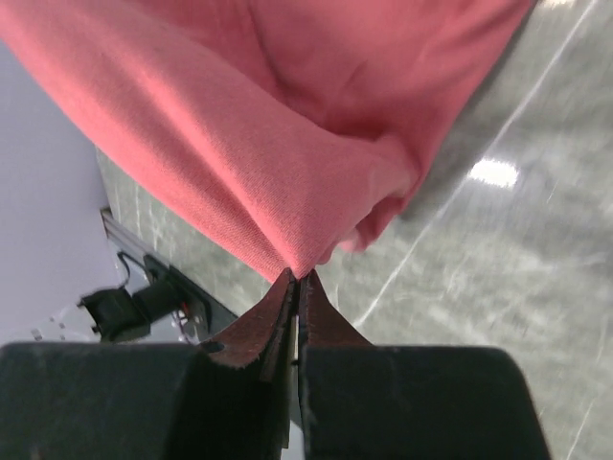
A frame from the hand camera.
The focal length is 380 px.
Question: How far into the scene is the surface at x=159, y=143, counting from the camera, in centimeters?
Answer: 17.0 centimeters.

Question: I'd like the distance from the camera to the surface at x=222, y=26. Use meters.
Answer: 0.285 meters.

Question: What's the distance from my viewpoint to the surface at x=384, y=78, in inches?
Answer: 9.4 inches.

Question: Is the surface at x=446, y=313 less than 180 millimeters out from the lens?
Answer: No.

